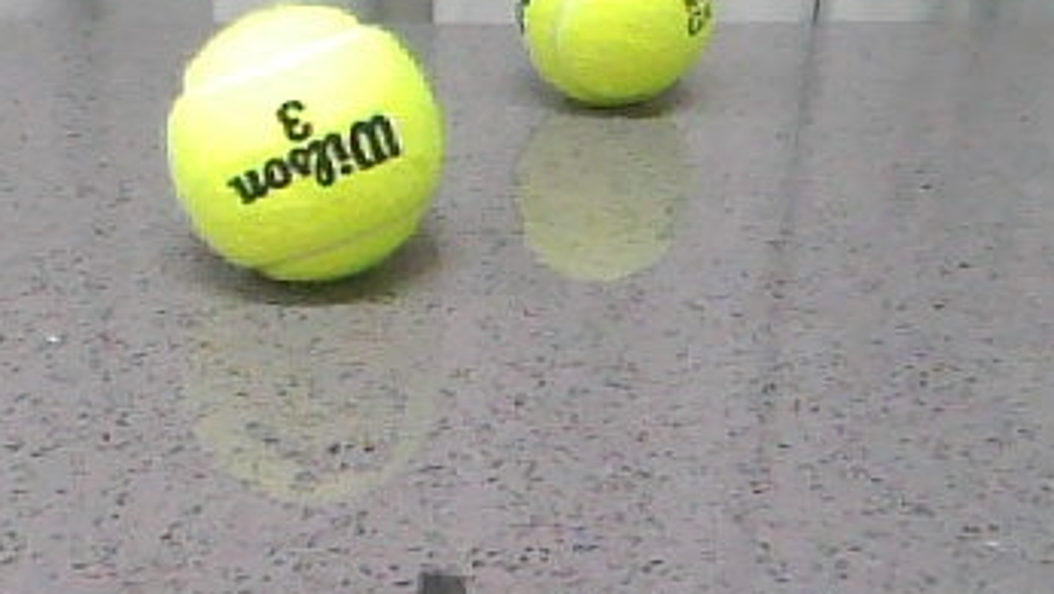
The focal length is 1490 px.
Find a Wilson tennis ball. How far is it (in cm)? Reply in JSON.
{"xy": [303, 129], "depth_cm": 35.9}
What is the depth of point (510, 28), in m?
0.648
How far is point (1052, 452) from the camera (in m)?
0.311
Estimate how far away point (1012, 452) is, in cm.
31.2
